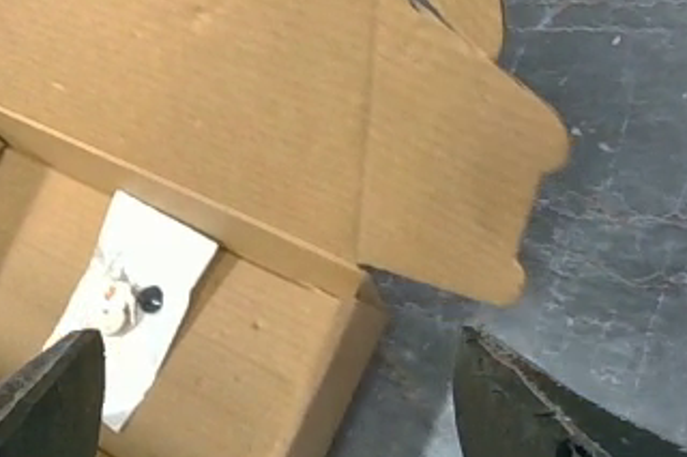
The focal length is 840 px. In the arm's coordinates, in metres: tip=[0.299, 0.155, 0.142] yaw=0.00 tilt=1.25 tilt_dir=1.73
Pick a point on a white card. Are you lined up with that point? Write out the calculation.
White card: at (147, 249)
Where the gripper would land if lowered straight down: (458, 429)
Gap right in the picture ≈ -0.107 m
Gap up in the picture ≈ 0.071 m
Picture right, in the arm's axes = (cos(yaw), sin(yaw)) = (cos(0.00), sin(0.00)) = (1.000, 0.000)
Picture up, in the arm's axes = (-sin(yaw), cos(yaw)) = (0.000, 1.000)
Move = gap right · picture right + gap up · picture up = -0.107 · (1.000, 0.000) + 0.071 · (0.000, 1.000) = (-0.107, 0.071) m
New position = tip + move = (0.299, 0.155) + (-0.107, 0.071) = (0.192, 0.226) m
Length of the move = √((-0.107)² + 0.071²) = 0.128 m
Lined up (within 0.02 m)? 0.128 ≥ 0.02, so no
